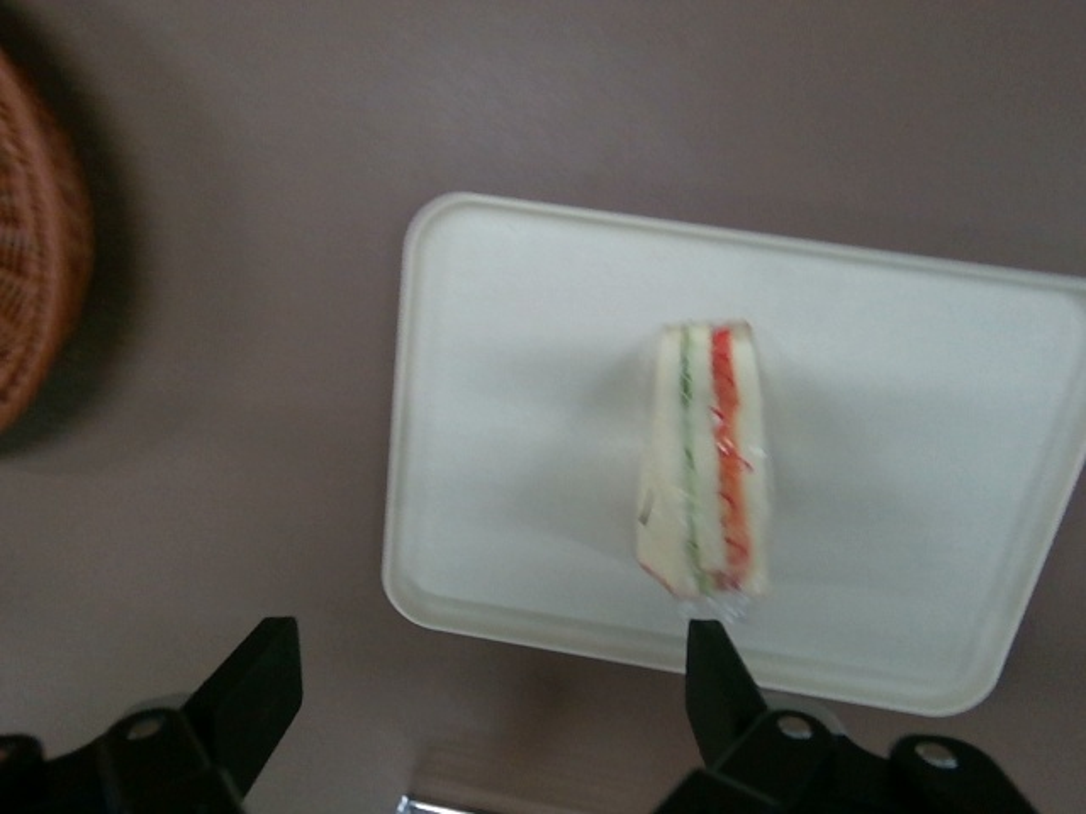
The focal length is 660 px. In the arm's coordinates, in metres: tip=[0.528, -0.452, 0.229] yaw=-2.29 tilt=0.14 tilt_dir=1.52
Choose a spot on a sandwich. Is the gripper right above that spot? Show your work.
Sandwich: pixel (708, 462)
Where the gripper would land: (565, 409)
Offset right in the image: about 0.073 m
Offset up in the image: about -0.009 m
Image right, in the arm's axes = (cos(yaw), sin(yaw)) = (cos(-2.29), sin(-2.29)) = (-0.659, -0.752)
Image up, in the arm's axes = (-sin(yaw), cos(yaw)) = (0.752, -0.659)
Move = offset right * image right + offset up * image up = 0.073 * (-0.659, -0.752) + (-0.009) * (0.752, -0.659) = (-0.055, -0.049) m
Target = tip + move = (0.528, -0.452) + (-0.055, -0.049) = (0.473, -0.501) m
Length of the move = sqrt((-0.055)^2 + (-0.049)^2) = 0.074 m
Lined up (within 0.02 m)? 0.074 >= 0.02, so no
